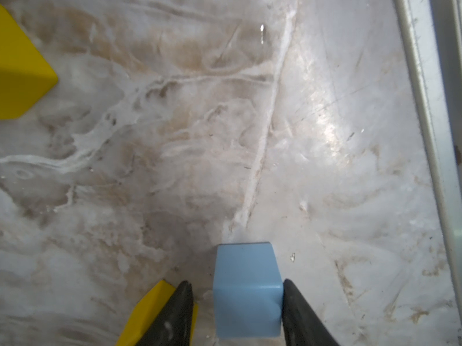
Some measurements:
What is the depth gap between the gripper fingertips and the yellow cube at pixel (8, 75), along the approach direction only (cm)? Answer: Around 1.0 cm
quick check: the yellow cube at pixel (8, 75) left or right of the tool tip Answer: Left
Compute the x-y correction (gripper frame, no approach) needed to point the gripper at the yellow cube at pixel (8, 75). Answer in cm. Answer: 7.6 cm to the left and 8.8 cm up
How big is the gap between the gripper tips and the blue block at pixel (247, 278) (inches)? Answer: Around 0.5 in
